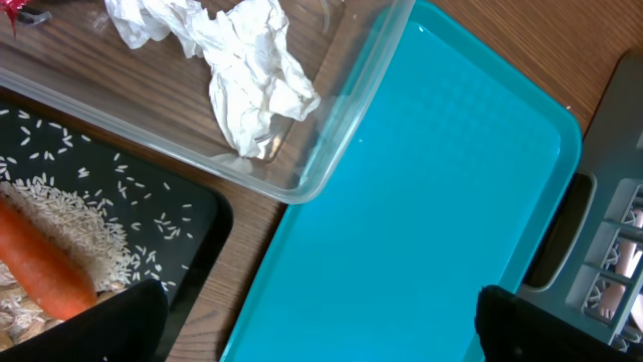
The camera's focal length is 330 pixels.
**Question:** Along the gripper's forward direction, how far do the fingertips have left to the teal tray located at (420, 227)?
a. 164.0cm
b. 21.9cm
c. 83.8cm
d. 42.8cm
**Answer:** b

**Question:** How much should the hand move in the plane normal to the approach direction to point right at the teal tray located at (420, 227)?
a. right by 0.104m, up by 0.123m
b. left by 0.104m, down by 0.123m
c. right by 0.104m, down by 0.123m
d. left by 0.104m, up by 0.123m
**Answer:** c

